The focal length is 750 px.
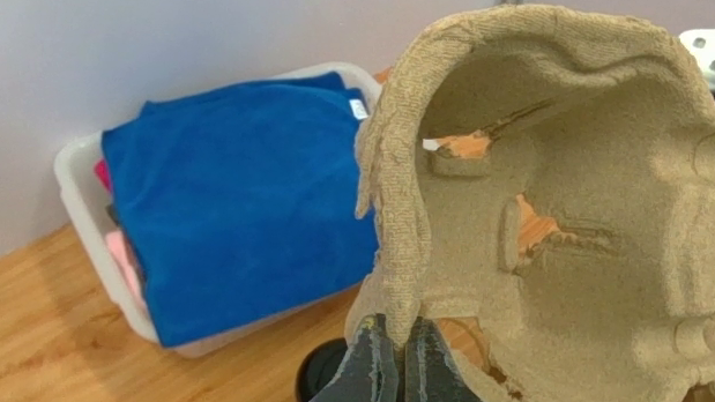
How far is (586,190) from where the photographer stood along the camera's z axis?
0.179m

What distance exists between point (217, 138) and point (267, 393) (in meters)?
0.258

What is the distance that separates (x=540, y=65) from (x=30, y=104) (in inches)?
25.80

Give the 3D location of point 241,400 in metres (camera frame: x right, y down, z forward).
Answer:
(-0.107, 0.186, 0.698)

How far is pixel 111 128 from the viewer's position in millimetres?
784

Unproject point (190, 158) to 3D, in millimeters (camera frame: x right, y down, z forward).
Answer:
(-161, -40, 745)

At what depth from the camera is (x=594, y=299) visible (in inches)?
7.07

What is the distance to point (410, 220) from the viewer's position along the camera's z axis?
13.7 cm

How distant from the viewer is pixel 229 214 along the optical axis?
674 millimetres

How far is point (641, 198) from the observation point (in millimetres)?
172

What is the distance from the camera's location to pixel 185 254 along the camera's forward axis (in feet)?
2.116

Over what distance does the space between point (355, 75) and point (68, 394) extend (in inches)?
17.64

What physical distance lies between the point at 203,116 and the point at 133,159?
3.56 inches

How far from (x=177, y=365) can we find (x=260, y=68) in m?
0.352

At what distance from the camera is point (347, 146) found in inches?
30.24

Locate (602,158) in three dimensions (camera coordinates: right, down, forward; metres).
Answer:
(0.058, -0.010, 0.176)

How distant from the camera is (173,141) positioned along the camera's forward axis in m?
0.757

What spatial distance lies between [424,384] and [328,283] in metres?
0.554
